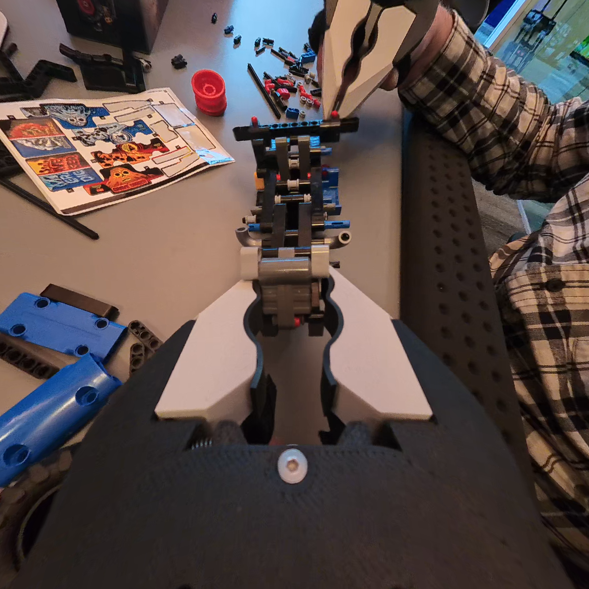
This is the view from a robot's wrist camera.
Looking at the grey table at (178, 255) and the plaid sleeve at (510, 127), the camera sits closer to the grey table.
The camera sees the point at (218, 459) at a depth of two inches.
The z-distance from the camera to the point at (406, 290) is nine inches.
Looking at the point at (399, 348) and the point at (10, 448), the one further back is the point at (10, 448).
In this image, the depth of the point at (234, 196) is roughly nine inches.
From the look of it, the point at (33, 244) is six inches from the camera.
In this image, the depth of the point at (392, 386) is roughly three inches.
